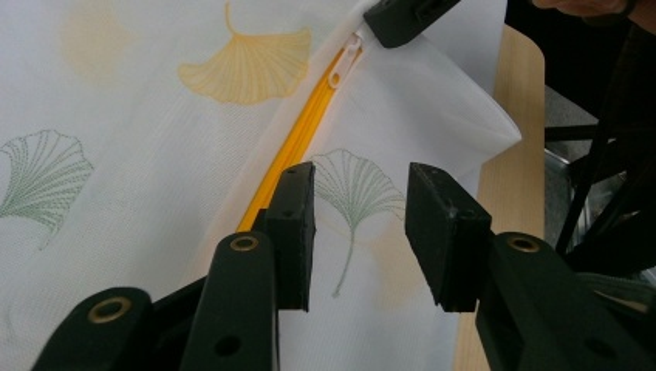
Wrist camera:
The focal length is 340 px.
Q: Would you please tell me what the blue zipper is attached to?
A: The zipper is actually yellow-orange rather than blue, and it is attached to the white fabric.
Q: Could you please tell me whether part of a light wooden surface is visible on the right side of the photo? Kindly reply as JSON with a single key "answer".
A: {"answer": "yes"}
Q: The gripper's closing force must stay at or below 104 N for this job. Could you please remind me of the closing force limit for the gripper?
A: 104 N
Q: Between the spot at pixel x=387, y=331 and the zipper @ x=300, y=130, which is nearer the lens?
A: spot at pixel x=387, y=331
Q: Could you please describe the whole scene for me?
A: A white fabric item printed with yellow and green fan-shaped leaves lies on a light wooden surface, with a yellow-orange zipper running across it. Two black gripper jaws reach in from the bottom, and another black tool is at the fabric near the top end of the zipper. Part of a person's hand shows in the top right corner.
